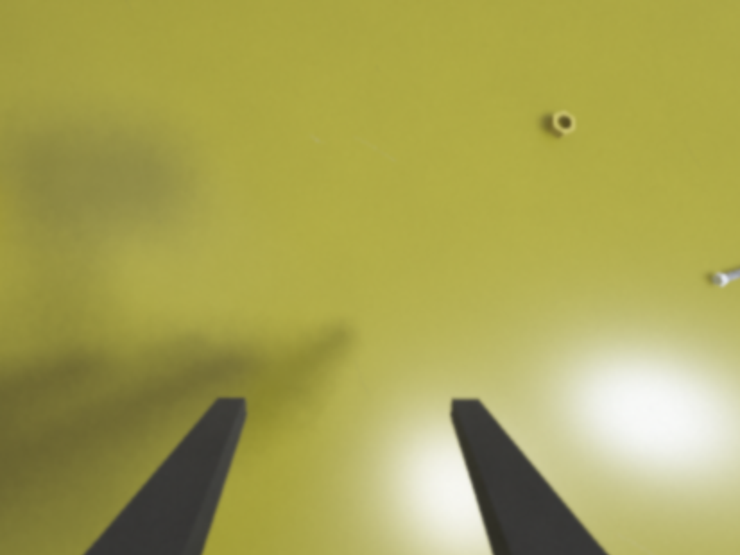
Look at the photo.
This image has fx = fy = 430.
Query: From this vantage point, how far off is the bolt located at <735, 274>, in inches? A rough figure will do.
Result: 7
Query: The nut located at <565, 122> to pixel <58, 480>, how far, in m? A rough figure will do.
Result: 0.24
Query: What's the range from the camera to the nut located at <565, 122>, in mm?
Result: 191
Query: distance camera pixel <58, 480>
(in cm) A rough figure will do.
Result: 14
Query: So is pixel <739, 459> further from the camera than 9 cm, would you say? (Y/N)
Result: Y.
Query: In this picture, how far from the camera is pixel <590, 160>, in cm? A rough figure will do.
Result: 19
